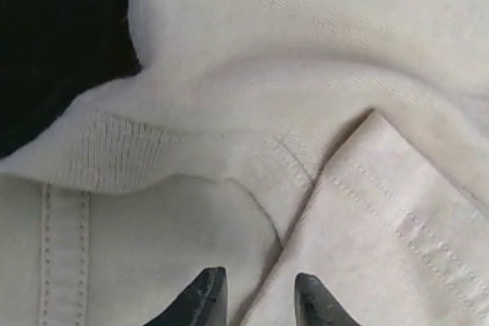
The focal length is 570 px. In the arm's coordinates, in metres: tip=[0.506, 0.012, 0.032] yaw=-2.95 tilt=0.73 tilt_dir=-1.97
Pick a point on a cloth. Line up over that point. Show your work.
Cloth: pixel (413, 84)
Where the gripper would land: (238, 268)
Error right in the picture ~ 0.055 m
Error up in the picture ~ 0.051 m
Picture right, in the arm's axes = (cos(yaw), sin(yaw)) = (cos(-2.95), sin(-2.95)) = (-0.982, -0.190)
Picture up, in the arm's axes = (-sin(yaw), cos(yaw)) = (0.190, -0.982)
Move = error right * picture right + error up * picture up = 0.055 * (-0.982, -0.190) + 0.051 * (0.190, -0.982) = (-0.044, -0.061) m
Goal = tip + move = (0.506, 0.012) + (-0.044, -0.061) = (0.462, -0.049) m
Length of the move = sqrt((-0.044)**2 + (-0.061)**2) = 0.075 m
Lined up before the move (within 0.02 m)? 0.075 >= 0.02, so no
